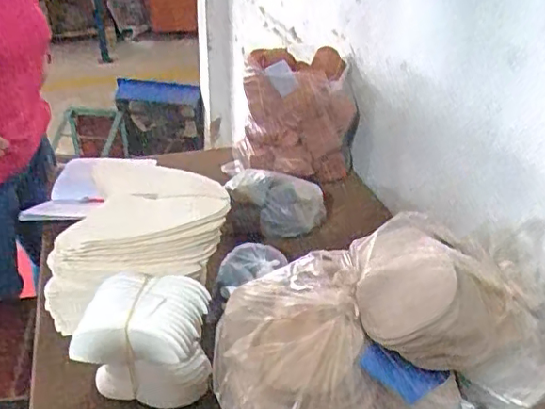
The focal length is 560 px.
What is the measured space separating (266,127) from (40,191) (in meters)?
0.568

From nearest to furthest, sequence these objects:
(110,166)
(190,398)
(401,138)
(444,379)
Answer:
(444,379) < (190,398) < (110,166) < (401,138)

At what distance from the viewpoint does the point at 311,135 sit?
4.109ft

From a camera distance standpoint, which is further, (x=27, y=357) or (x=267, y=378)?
(x=27, y=357)

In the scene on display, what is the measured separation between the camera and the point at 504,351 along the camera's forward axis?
62.5 centimetres

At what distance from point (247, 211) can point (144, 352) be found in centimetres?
39.1

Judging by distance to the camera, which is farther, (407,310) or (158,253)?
(158,253)

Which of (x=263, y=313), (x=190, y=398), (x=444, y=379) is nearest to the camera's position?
(x=444, y=379)

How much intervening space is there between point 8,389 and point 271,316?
0.761 m

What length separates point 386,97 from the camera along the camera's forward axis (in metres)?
1.187

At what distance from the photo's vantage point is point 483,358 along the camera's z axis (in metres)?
0.602

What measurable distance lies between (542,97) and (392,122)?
1.500 ft

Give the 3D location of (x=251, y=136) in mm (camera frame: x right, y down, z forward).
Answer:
(-46, -153, 1251)

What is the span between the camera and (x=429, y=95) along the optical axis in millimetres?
1043

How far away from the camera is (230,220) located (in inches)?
40.97

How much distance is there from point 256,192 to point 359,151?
348mm

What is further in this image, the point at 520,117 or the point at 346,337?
the point at 520,117

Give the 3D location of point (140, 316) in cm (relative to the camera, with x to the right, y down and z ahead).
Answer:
(-16.7, 14.1, 71.1)

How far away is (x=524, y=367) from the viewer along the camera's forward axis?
62.8 cm

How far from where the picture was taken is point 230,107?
260.4 cm

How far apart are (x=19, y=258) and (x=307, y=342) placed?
3.392 feet

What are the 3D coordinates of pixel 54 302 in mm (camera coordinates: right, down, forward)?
(-364, 162, 938)

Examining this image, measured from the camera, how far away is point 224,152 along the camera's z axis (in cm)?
148.5
